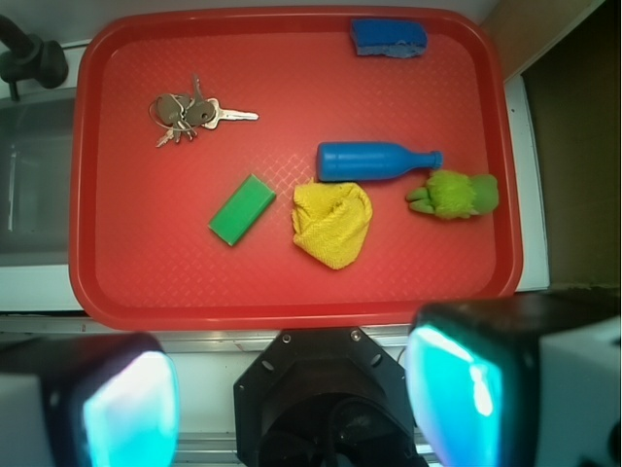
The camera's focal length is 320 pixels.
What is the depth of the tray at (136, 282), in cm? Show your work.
Physical span ≈ 40.9 cm
Edge pixels: (72, 174), (512, 161)
Span in pixels = sqrt((512 - 72)^2 + (174 - 161)^2) = 440 px
Depth = focal length * physical span / span in pixels = 320 * 40.9 / 440 = 29.7 cm
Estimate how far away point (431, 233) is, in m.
0.298
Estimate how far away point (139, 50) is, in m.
0.308
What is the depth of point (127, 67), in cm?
30.7
